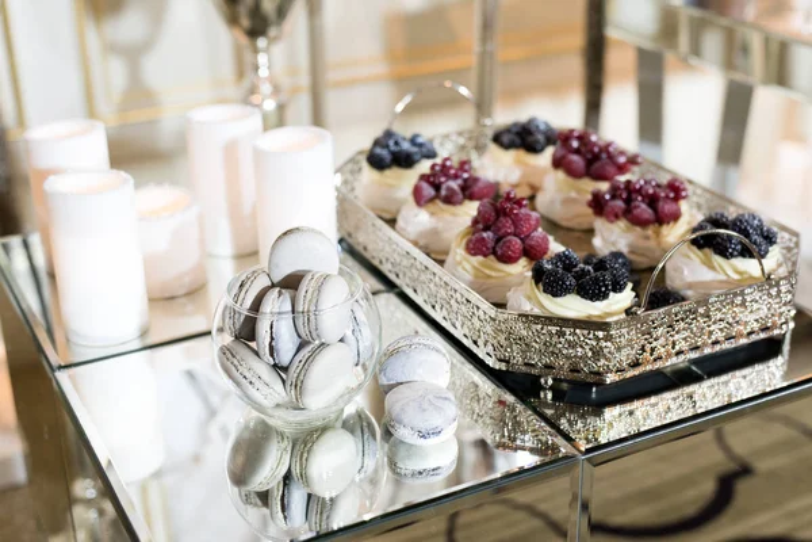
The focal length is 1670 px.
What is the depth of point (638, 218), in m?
1.369
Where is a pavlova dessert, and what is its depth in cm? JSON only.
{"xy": [577, 287], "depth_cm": 120.2}
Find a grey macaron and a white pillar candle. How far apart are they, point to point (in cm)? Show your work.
Grey macaron: pixel (278, 328), depth: about 108.3 cm
White pillar candle: pixel (96, 256), depth: about 125.5 cm
Difference across the image: about 15.7 cm
Depth difference = 125.5 - 108.3 = 17.2 cm
Straight-line distance = sqrt(difference across the image^2 + depth difference^2) = sqrt(15.7^2 + 17.2^2) = 23.3 cm
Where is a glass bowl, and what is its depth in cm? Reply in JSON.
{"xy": [292, 321], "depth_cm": 108.8}
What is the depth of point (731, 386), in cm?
120.7
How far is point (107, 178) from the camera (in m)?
1.295
